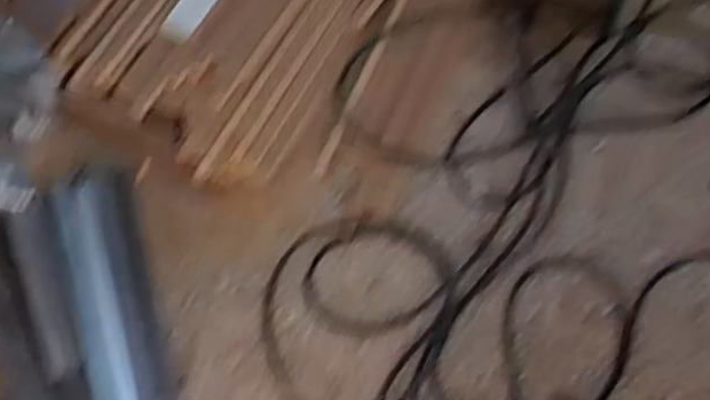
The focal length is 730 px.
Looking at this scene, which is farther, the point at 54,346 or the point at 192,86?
the point at 192,86

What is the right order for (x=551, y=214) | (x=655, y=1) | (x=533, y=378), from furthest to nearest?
(x=655, y=1)
(x=551, y=214)
(x=533, y=378)

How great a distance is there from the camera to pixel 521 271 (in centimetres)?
118.9

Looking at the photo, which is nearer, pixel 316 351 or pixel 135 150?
pixel 316 351

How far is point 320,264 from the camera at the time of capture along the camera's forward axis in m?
1.22

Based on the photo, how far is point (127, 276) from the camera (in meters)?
1.23

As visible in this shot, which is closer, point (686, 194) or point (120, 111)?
point (686, 194)

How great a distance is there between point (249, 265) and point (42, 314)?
1.040 ft

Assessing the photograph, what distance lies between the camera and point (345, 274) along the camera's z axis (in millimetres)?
1211

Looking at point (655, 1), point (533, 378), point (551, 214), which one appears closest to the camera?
point (533, 378)

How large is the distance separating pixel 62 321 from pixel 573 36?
0.97 metres

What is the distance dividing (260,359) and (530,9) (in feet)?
2.55

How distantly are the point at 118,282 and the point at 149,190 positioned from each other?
6.64 inches

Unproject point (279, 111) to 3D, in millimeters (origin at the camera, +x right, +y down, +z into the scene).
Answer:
(-131, -156, 1334)

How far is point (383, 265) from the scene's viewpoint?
3.970 feet

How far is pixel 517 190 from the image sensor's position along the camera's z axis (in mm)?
1244

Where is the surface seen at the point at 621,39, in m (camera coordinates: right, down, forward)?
(0.496, -0.299, 1.344)

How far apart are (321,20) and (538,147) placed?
46.6 centimetres

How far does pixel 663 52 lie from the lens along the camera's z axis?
1304 millimetres

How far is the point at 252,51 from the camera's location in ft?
4.47

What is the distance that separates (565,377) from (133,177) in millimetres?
794

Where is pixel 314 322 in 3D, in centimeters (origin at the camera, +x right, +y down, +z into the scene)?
(-6.4, 19.8, 118.6)

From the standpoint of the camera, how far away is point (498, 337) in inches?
44.99
